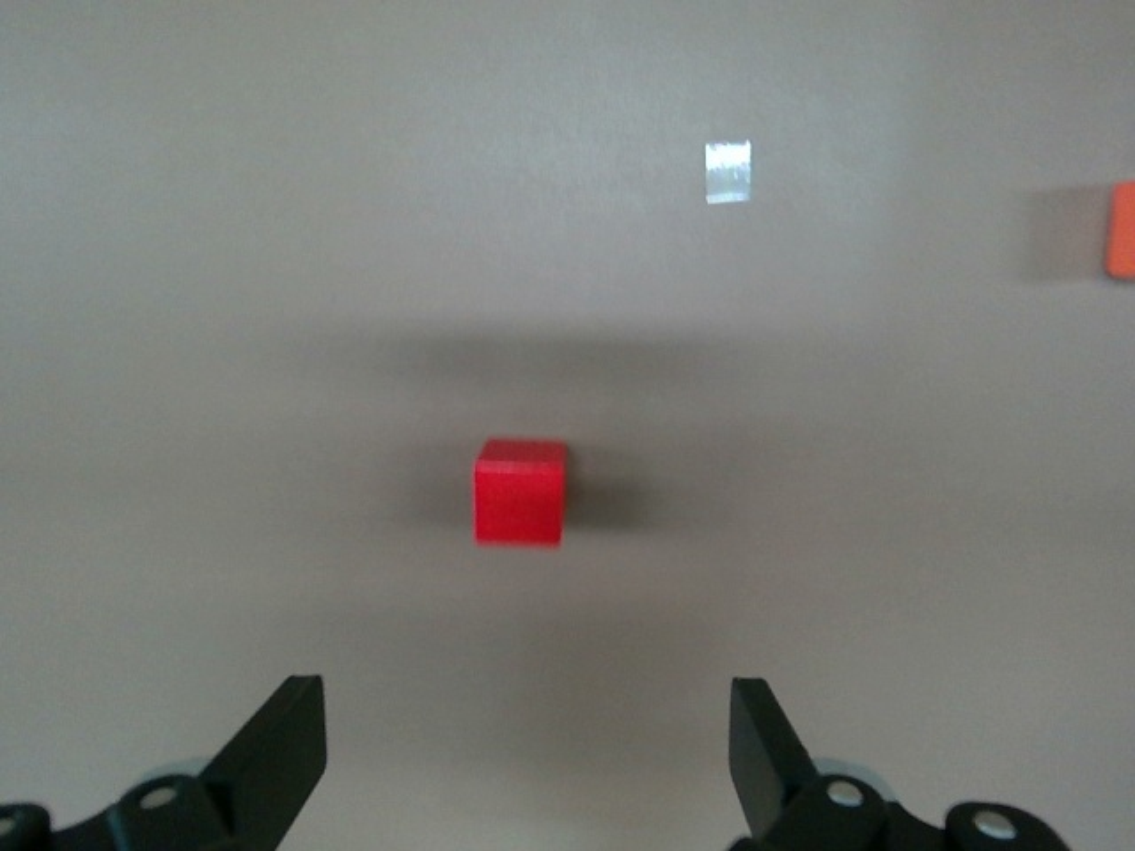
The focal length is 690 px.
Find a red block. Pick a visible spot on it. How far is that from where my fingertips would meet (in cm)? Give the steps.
Where the fingertips would meet: pixel (529, 693), depth ≈ 16.4 cm
Red block: pixel (524, 491), depth ≈ 36.4 cm
Forward = object depth - fingertip depth = 36.4 - 16.4 = 20.0 cm
Right of the fingertips ≈ -1.6 cm
Down from the fingertips ≈ -3.1 cm
Straight-line distance = √(forward² + right² + down²) = √(20.0² + (-1.6)² + (-3.1)²) = 20.3 cm
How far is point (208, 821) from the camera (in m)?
0.10
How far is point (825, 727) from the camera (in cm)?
45.0
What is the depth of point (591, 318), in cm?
38.8
